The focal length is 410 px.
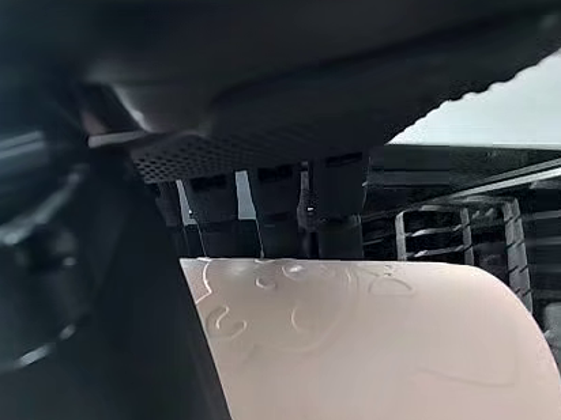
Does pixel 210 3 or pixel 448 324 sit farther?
pixel 448 324

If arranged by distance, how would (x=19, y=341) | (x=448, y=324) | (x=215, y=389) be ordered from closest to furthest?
(x=19, y=341)
(x=215, y=389)
(x=448, y=324)

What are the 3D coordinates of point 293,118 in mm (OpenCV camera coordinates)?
(2, -14, 67)

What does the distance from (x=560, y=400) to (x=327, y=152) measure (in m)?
0.077

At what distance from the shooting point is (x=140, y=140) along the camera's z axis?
0.067 m

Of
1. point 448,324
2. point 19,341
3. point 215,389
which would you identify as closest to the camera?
point 19,341

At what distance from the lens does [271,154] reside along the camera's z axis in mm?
90

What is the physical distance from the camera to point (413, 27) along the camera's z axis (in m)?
0.054

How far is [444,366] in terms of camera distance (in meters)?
0.097

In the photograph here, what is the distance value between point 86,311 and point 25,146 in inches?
0.85

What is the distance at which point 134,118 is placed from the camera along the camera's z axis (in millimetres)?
60

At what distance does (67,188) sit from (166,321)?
0.024m

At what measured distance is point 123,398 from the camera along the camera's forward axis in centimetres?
4.9

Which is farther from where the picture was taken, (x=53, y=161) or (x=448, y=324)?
(x=448, y=324)

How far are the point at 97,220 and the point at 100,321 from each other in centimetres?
1.3

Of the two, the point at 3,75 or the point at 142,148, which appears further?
the point at 142,148

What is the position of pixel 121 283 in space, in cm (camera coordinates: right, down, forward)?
(-2.1, 1.0, 5.2)

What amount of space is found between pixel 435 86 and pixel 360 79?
1.2cm

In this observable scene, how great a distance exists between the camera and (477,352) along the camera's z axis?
9.9cm

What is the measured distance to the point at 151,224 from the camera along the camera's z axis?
61 mm

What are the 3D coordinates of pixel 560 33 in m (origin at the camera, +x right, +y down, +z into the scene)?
(0.038, -0.024, 0.062)

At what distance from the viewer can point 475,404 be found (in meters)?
0.095

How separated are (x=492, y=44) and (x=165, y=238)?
0.053 m
